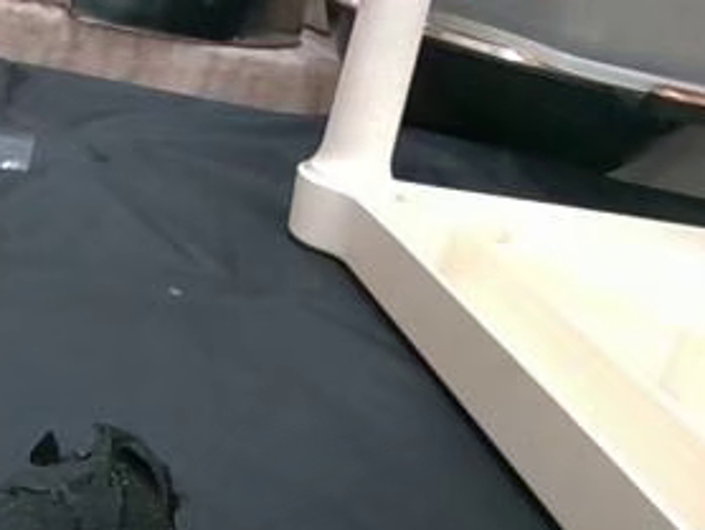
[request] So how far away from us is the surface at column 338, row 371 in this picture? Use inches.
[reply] 16.7 in.
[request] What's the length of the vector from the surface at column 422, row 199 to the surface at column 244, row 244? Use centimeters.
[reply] 10.9 cm.
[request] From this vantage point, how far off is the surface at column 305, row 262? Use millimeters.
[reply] 535 mm.
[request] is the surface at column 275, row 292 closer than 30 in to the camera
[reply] Yes.
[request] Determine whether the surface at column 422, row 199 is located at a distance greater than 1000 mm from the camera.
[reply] No.
